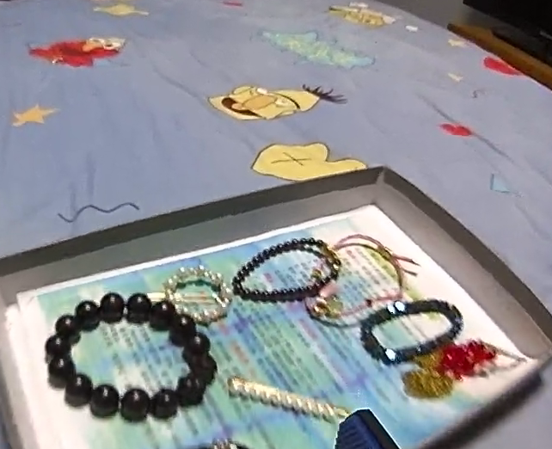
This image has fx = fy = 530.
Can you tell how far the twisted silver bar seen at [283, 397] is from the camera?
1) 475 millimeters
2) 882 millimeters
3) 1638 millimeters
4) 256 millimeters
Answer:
4)
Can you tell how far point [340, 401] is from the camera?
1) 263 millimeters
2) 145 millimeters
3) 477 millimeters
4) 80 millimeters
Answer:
1)
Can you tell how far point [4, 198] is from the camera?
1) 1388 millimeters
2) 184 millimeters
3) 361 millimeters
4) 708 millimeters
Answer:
3)
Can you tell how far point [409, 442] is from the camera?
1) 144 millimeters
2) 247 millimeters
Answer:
2)
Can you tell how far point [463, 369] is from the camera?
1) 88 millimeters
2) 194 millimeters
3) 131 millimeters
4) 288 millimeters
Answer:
4)
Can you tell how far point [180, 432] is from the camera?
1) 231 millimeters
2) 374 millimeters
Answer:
1)
